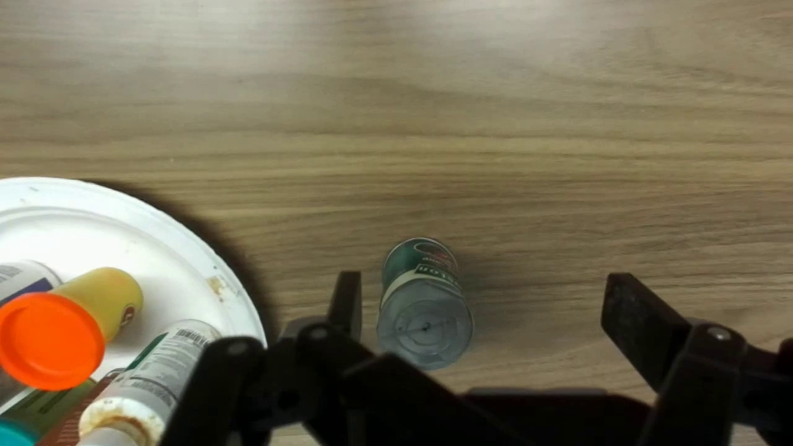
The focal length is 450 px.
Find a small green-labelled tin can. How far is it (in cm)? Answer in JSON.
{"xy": [427, 309], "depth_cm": 20.5}
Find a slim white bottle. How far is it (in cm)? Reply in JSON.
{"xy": [158, 371], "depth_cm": 22.5}
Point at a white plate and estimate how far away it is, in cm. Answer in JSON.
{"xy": [171, 248], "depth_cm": 25.8}
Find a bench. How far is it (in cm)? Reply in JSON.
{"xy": [495, 124], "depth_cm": 24.4}
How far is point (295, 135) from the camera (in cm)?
24.6
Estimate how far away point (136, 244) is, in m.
0.262
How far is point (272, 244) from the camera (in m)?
0.264
